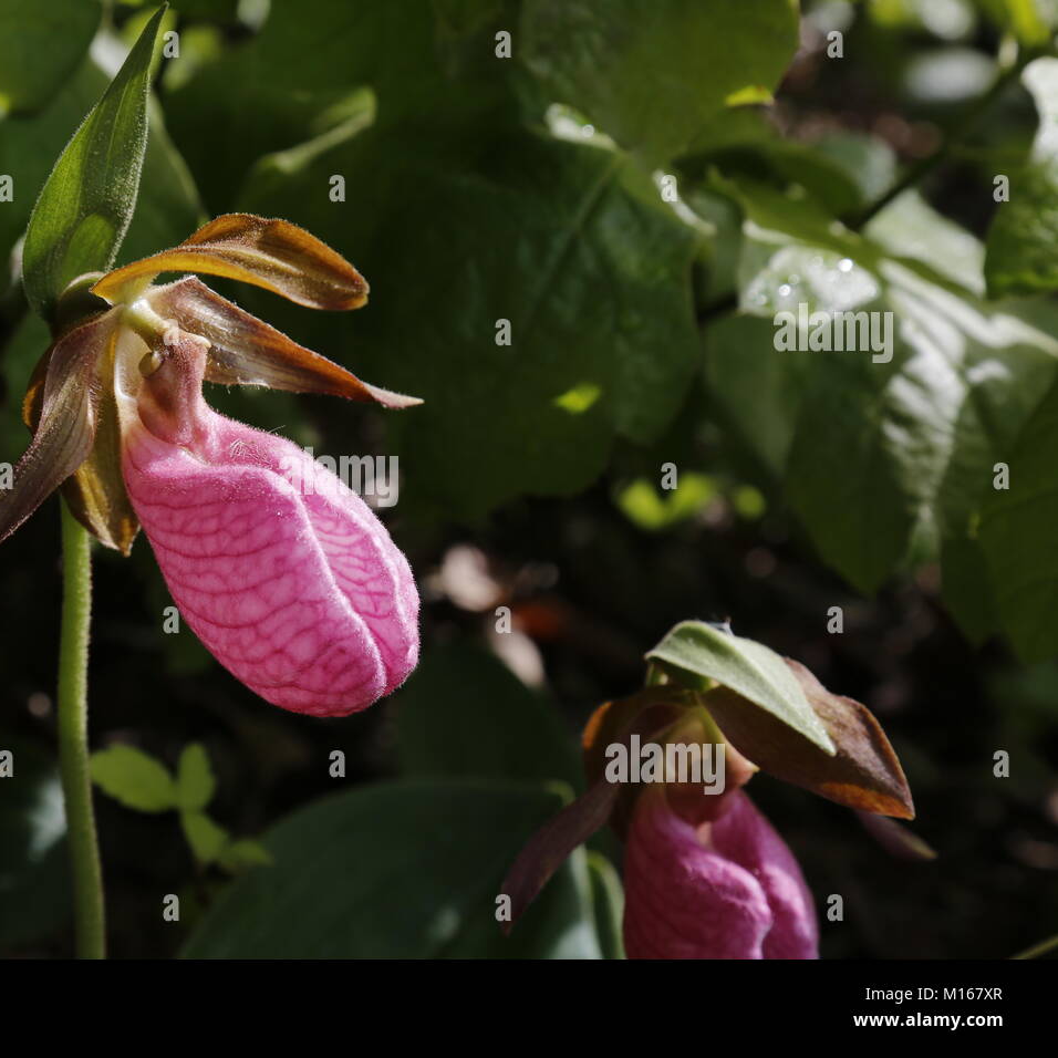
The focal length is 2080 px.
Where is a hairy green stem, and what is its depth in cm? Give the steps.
Pixel: (80, 746)
Edge pixels: (66, 508), (89, 957)
Apparent span = √((89 − 66)² + (957 − 508)²) = 450 px
True span ≈ 6.5 cm
Depth = focal length × true span ÷ apparent span = 2080 × 6.5 ÷ 450 = 30.0 cm
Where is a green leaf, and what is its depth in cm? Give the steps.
Pixel: (386, 879)
Edge pixels: (188, 942), (556, 807)
Apparent span = √((556 − 188)² + (942 − 807)²) = 392 px
True span ≈ 6.4 cm
Depth = focal length × true span ÷ apparent span = 2080 × 6.4 ÷ 392 = 34.0 cm
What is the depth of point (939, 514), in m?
0.340
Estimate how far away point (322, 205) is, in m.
0.351
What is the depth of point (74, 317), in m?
0.275
